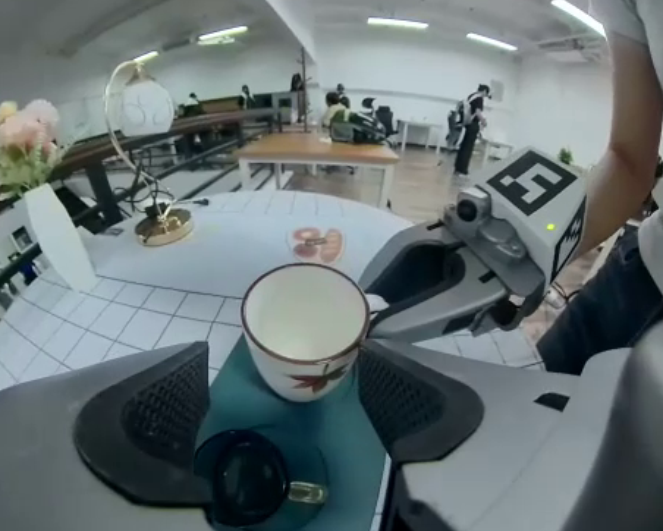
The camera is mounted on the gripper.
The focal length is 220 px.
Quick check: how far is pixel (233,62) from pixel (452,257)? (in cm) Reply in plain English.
The actual distance between pixel (233,62) and pixel (452,257) is close to 615.8 cm.
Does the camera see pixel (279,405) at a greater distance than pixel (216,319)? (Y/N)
N
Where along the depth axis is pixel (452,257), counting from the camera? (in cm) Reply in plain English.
Pixel (452,257) sits 17.9 cm from the camera.
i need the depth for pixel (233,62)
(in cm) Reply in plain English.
The camera's distance to pixel (233,62) comes out to 353.7 cm.
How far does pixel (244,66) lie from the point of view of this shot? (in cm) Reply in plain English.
Pixel (244,66) is at a depth of 366.4 cm.
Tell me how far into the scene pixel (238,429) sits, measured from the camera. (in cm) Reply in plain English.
The camera sees pixel (238,429) at a depth of 14.1 cm.
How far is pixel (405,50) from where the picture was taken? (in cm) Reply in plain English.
From the viewpoint of this photo, pixel (405,50) is 384.4 cm away.
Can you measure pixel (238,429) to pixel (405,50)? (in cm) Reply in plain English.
In the real scene, pixel (238,429) and pixel (405,50) are separated by 657.4 cm, point to point.
